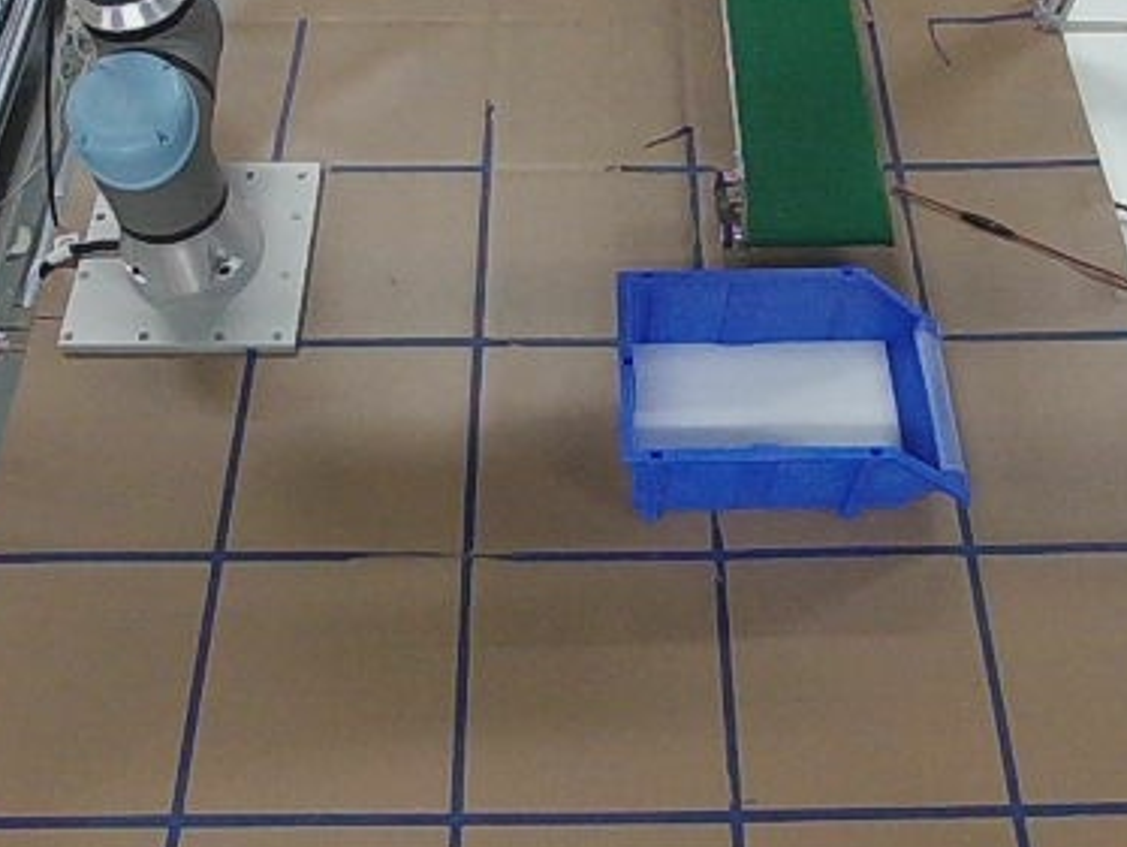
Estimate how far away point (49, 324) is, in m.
1.20
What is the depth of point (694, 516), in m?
1.08
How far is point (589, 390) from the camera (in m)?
1.15
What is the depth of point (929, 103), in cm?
134.3
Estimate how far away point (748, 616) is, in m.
1.03
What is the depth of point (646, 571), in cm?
105.5
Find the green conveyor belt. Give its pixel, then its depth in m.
(809, 161), 1.211 m
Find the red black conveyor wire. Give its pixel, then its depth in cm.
(977, 221), 125.3 cm
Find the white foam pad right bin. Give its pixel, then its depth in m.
(682, 393), 1.113 m
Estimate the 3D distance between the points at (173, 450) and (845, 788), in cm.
71.6
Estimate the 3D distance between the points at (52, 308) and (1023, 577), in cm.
103.4
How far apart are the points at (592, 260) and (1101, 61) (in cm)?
78.3
